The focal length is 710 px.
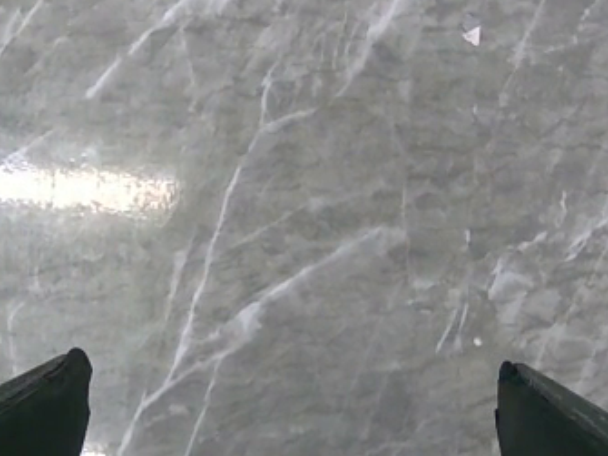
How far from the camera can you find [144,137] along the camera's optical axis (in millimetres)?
348

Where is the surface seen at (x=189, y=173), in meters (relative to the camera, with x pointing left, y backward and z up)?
(0.055, -0.350, 0.026)

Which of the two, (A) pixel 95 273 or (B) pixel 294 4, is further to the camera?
(B) pixel 294 4

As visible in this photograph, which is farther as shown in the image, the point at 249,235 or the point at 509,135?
the point at 509,135

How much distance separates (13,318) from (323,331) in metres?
0.149

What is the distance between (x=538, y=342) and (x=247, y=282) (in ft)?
0.521

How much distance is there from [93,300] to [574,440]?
27.7cm

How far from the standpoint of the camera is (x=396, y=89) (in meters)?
0.369

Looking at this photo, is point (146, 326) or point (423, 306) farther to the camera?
point (423, 306)

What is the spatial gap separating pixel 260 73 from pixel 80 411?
9.60 inches

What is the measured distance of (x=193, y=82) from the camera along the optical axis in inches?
13.89

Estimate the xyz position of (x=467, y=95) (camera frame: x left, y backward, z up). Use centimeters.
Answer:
(-8.5, -37.5, 6.8)

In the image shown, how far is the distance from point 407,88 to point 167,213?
0.137m

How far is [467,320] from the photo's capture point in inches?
14.52

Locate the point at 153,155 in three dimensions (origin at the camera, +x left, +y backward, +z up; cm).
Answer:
(7.2, -34.8, 3.4)

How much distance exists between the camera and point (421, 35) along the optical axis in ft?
1.222

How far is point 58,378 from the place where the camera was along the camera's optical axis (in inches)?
5.18

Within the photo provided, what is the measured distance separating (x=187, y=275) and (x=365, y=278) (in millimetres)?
89

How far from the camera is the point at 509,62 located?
1.244ft

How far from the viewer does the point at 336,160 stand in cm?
36.2

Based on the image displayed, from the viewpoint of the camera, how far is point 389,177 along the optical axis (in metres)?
0.366
